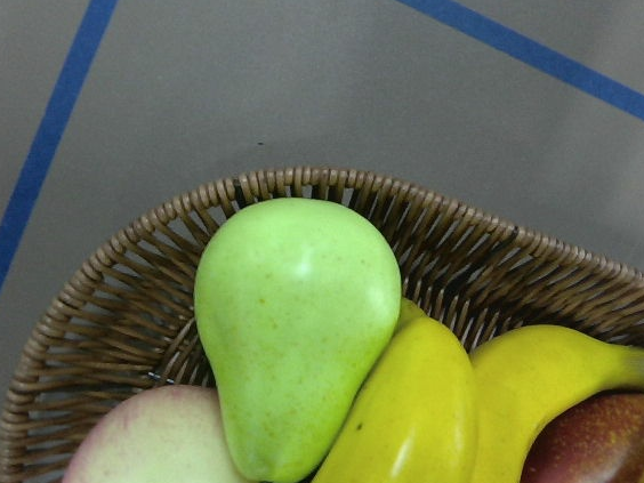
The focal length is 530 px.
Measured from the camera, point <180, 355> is two hundred twenty-two millimetres away.
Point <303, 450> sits one hundred fifty-four millimetres from the camera.
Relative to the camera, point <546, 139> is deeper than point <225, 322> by seventy-seven millimetres.
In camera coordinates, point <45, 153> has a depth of two hundred nineteen millimetres.
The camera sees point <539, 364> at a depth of one hundred eighty-one millimetres.
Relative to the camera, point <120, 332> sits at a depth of two hundred eight millimetres.
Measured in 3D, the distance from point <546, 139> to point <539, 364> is one hundred five millimetres.
